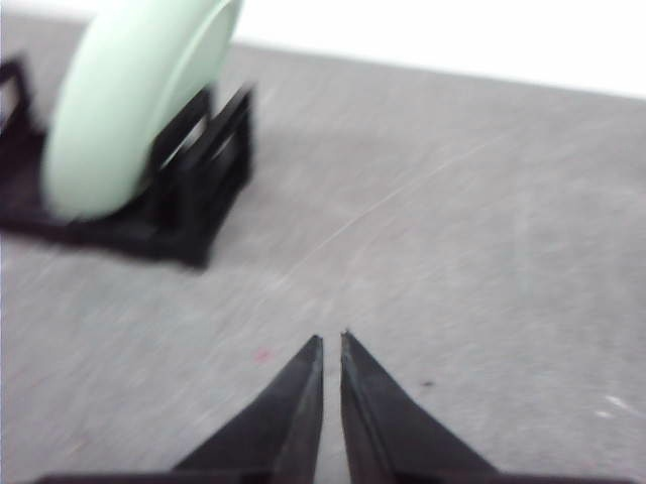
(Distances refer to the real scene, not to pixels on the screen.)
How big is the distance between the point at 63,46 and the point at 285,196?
0.42 meters

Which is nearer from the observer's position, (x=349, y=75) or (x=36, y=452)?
(x=36, y=452)

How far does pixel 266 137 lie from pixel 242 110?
124 millimetres

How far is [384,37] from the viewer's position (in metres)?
0.66

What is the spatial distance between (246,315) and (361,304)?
71mm

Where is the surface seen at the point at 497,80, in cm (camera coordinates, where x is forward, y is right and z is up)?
(65.6, 23.6, 23.0)

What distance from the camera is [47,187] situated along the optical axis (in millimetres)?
220

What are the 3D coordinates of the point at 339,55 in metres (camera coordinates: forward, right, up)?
(0.669, 0.011, 0.270)

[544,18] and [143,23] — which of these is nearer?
[143,23]

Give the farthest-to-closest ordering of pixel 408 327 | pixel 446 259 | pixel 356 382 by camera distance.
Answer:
1. pixel 446 259
2. pixel 408 327
3. pixel 356 382

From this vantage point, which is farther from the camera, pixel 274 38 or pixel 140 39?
pixel 274 38

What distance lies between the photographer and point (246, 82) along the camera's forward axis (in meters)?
0.55

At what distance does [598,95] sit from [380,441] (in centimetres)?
72.3

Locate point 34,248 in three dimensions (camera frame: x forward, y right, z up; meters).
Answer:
(0.294, -0.191, -0.005)

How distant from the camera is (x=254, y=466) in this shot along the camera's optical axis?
6.8 centimetres

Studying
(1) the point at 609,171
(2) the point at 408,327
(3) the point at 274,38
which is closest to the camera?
(2) the point at 408,327

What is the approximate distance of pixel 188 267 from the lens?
0.29m

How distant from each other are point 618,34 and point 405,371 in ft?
2.02

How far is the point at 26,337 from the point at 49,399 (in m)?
0.04

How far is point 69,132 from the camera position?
200mm

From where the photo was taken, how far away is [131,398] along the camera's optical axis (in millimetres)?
221

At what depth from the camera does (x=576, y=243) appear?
36.2cm

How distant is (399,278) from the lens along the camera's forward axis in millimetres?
309
